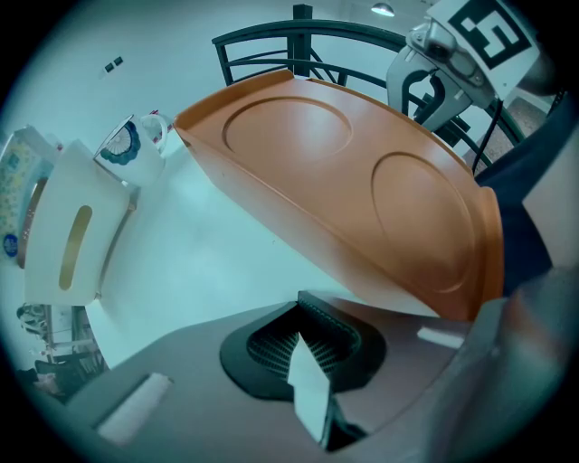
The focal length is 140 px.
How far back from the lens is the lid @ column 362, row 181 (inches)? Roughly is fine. roughly 2 in
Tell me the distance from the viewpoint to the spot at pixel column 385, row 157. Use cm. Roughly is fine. roughly 6 cm
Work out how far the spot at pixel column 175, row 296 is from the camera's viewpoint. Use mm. roughly 103 mm
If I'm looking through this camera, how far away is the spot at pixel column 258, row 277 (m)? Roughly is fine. roughly 0.11 m
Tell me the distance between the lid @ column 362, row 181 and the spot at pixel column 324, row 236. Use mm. roughly 31 mm
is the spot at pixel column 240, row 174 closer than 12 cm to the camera yes
